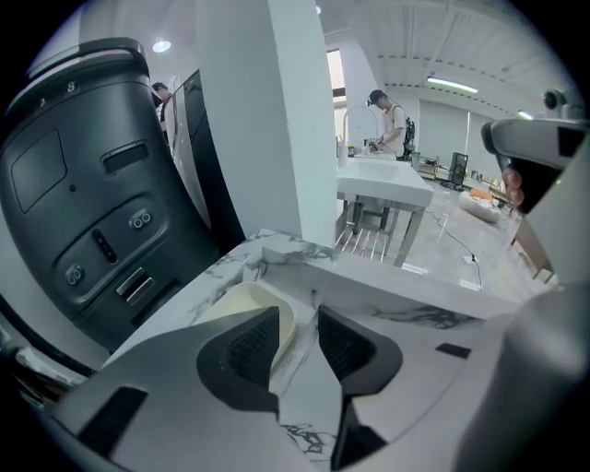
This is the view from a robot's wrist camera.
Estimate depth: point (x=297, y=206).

around 24.8 cm

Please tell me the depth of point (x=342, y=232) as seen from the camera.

around 108.5 cm

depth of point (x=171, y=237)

around 31.8 cm

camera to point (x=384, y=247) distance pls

around 88.1 cm

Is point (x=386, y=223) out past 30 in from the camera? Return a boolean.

true

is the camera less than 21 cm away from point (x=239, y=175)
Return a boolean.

false

